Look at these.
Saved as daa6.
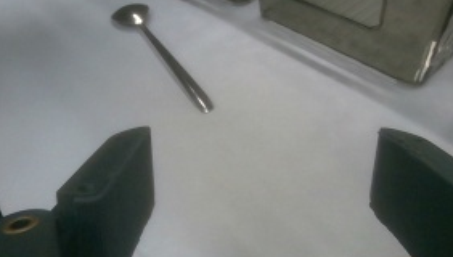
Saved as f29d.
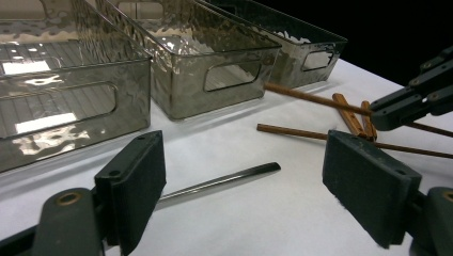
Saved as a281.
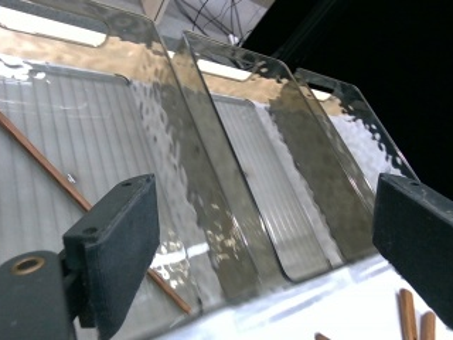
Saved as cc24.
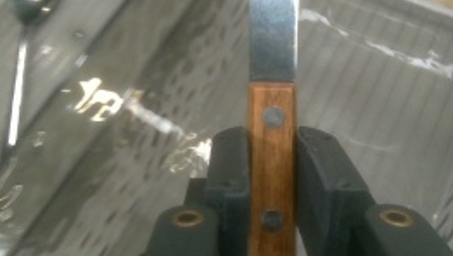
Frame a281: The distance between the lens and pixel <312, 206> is 0.39 m.
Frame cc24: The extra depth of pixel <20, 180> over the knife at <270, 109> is 0.07 m.
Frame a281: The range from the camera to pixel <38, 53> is 0.29 m.
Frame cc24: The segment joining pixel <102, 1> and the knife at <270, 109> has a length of 0.23 m.
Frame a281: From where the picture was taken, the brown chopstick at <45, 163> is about 0.23 m away.
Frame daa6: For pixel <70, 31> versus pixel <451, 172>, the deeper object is pixel <70, 31>.
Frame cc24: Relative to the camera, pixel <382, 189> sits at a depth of 0.21 m.
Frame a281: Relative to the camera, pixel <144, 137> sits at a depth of 0.31 m.
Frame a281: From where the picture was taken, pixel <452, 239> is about 0.07 m away.
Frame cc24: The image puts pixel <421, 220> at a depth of 0.07 m.
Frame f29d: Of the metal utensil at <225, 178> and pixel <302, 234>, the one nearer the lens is pixel <302, 234>.
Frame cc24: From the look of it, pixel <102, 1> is 0.28 m from the camera.
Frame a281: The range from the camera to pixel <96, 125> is 0.29 m.
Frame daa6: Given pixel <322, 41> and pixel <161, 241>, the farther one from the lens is pixel <322, 41>.
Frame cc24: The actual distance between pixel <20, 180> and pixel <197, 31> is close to 0.11 m.
